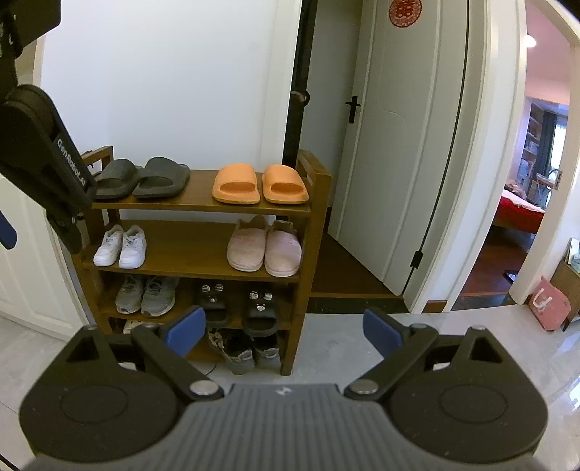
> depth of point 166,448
3.4 cm
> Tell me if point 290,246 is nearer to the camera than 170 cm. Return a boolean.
true
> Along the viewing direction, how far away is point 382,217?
147.3 cm
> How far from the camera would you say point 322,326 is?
118.5 cm
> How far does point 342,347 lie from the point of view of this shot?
108.2 cm
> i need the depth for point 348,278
152.6 cm
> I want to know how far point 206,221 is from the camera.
89.3 cm
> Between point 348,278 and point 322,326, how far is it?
42.7 cm
